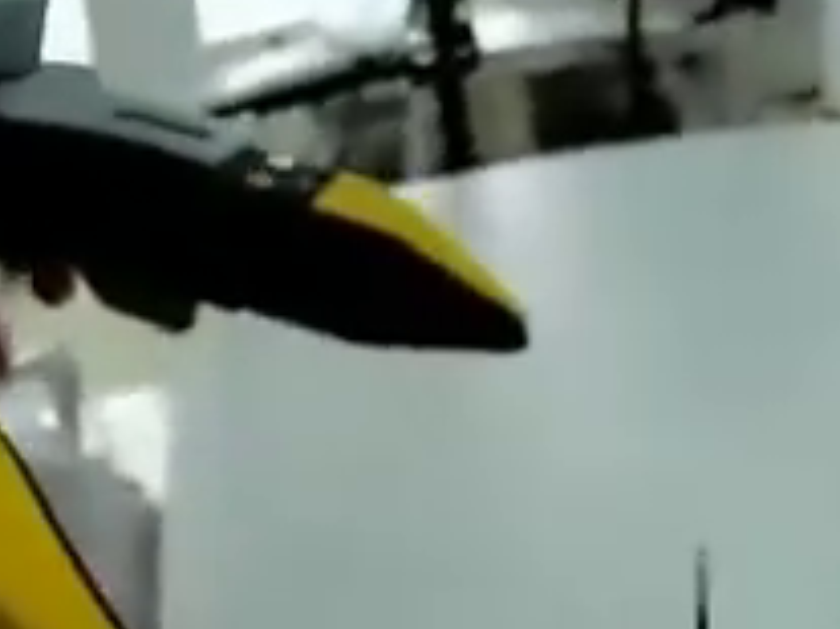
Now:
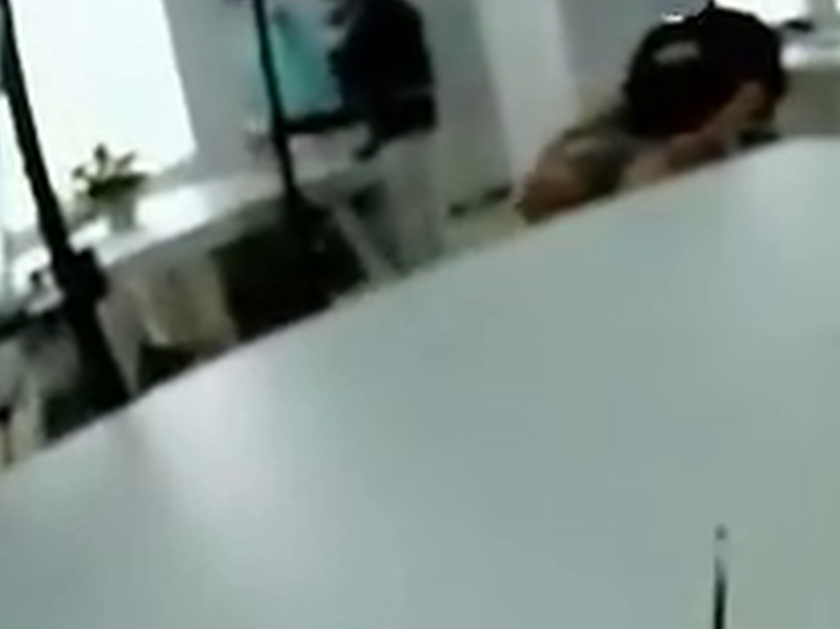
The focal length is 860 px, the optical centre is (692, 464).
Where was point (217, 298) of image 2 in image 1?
[522, 123]
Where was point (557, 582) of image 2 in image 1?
out of view
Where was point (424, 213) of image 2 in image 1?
[750, 89]
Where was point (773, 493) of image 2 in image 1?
out of view
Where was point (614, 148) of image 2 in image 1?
out of view
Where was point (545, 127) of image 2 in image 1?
out of view
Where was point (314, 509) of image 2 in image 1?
[722, 277]
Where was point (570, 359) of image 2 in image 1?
out of view
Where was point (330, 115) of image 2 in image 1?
out of view
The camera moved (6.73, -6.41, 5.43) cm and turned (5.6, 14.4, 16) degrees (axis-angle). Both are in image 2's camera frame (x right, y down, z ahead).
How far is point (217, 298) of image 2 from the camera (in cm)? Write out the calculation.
In image 1: (522, 123)
Lens distortion: too large to triangulate
Depth by eye: about 243.8 cm
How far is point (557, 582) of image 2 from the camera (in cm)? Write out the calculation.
In image 1: out of view, so can't triangulate
Depth by eye: about 31.7 cm
